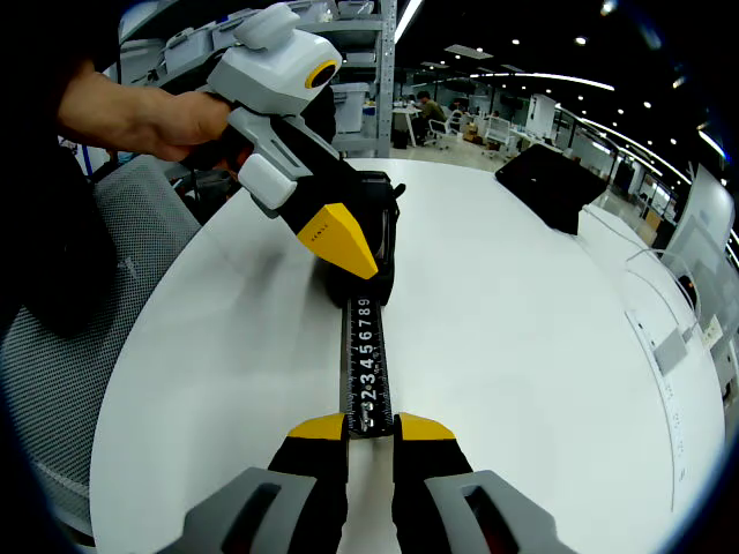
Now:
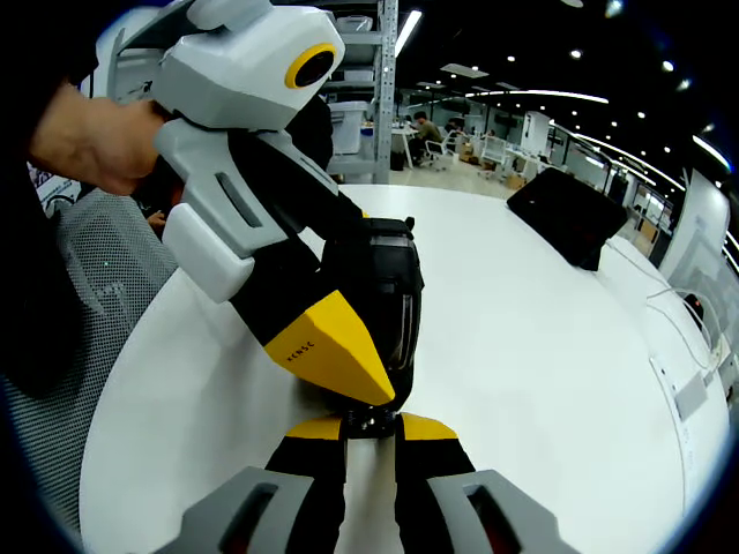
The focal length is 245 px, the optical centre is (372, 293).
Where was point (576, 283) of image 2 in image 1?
[557, 247]
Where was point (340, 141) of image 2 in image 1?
[342, 120]
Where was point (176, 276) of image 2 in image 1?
[200, 234]
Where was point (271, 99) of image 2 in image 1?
[296, 96]
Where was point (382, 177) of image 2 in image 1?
[383, 153]
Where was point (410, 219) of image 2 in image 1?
[402, 185]
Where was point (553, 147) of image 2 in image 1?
[559, 130]
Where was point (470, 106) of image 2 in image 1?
[475, 87]
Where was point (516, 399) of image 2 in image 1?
[481, 317]
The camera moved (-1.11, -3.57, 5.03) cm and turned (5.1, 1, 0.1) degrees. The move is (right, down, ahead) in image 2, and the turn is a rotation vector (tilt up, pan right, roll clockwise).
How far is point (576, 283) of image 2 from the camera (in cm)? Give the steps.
Match in image 1: (557, 247)
Lens distortion: too large to triangulate
Estimated depth: about 24.2 cm
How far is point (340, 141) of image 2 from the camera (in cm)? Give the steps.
Match in image 1: (342, 120)
Lens distortion: too large to triangulate
Estimated depth: about 86.4 cm
